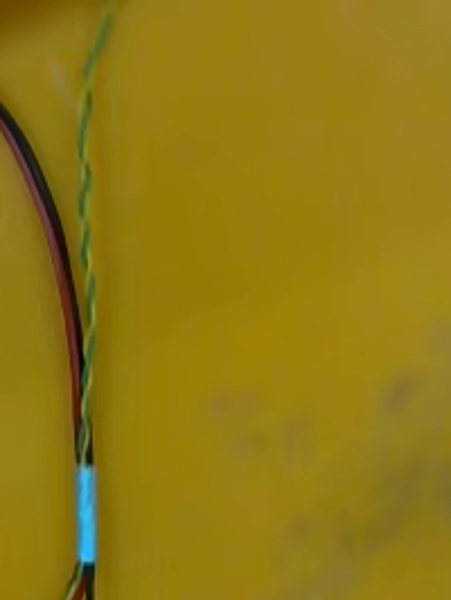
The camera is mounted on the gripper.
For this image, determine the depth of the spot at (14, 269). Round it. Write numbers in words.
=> nineteen centimetres
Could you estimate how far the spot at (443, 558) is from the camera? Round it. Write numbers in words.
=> twenty-one centimetres
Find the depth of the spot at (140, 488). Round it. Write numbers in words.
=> twenty centimetres
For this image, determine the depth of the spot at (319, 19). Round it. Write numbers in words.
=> eighteen centimetres
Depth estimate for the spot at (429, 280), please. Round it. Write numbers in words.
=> nineteen centimetres
